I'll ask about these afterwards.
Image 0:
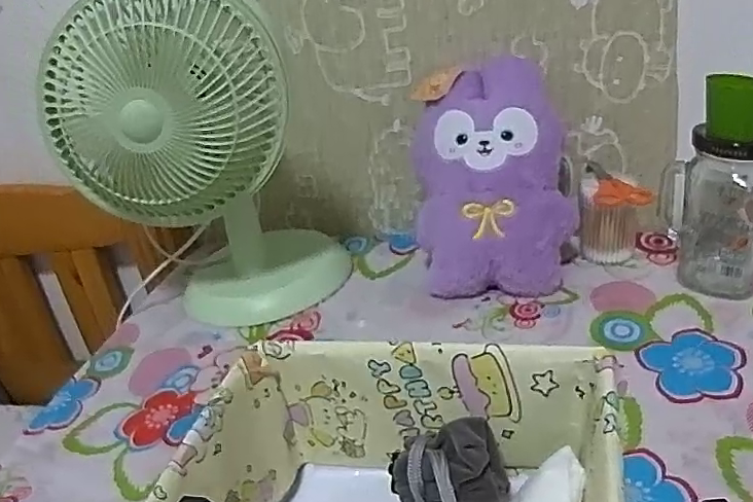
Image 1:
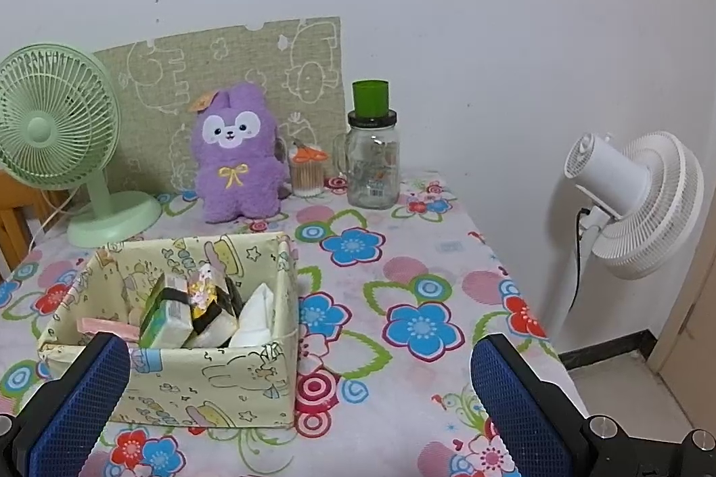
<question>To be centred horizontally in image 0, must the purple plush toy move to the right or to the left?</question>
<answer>left</answer>
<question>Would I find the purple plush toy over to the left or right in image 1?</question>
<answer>left</answer>
